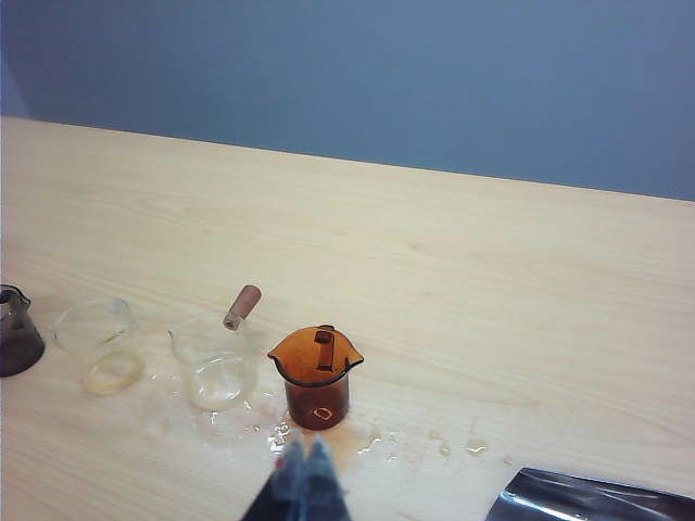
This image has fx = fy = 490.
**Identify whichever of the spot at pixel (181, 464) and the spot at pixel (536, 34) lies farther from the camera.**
spot at pixel (536, 34)

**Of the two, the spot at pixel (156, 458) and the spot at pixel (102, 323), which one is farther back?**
spot at pixel (102, 323)

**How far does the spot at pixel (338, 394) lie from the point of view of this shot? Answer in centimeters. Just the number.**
37.0

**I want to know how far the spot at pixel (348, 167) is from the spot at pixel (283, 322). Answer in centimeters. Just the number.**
32.8

